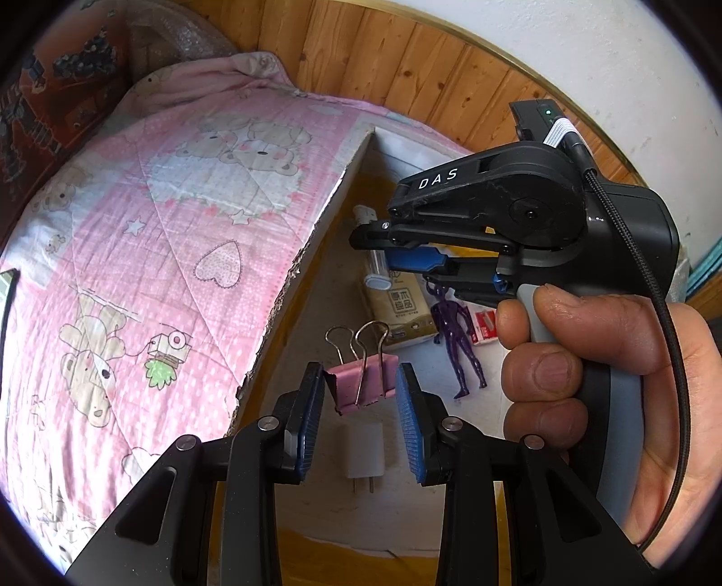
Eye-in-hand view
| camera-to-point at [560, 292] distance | 8.0 cm |
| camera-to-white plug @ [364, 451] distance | 18.0 cm |
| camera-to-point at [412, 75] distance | 38.1 cm |
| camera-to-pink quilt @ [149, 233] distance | 22.8 cm |
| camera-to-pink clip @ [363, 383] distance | 12.0 cm |
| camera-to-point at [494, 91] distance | 36.6 cm |
